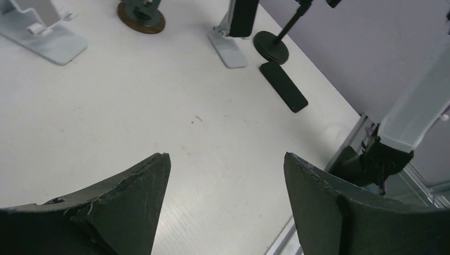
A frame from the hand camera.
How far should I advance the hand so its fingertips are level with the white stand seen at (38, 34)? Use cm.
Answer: 21
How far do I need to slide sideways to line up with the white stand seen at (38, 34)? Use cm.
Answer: left: 25
